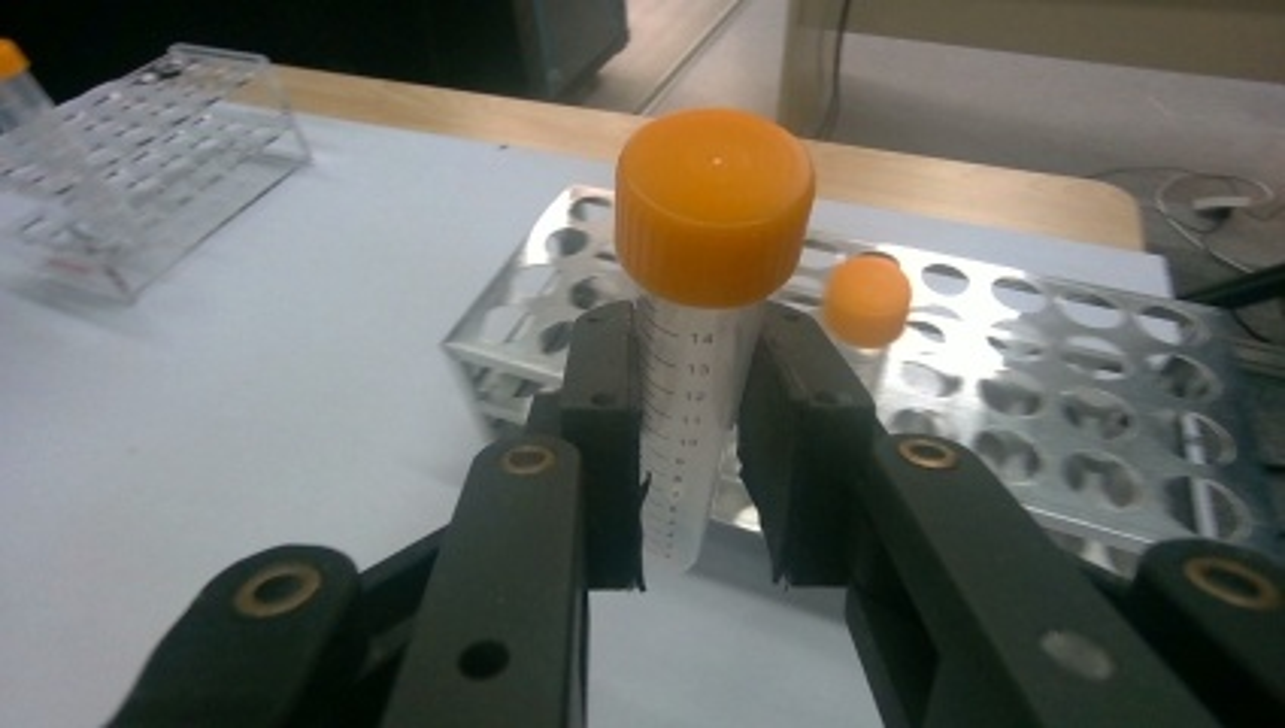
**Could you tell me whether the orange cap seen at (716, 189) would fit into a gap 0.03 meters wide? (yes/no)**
yes

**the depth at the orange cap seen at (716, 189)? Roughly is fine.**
0.06 meters

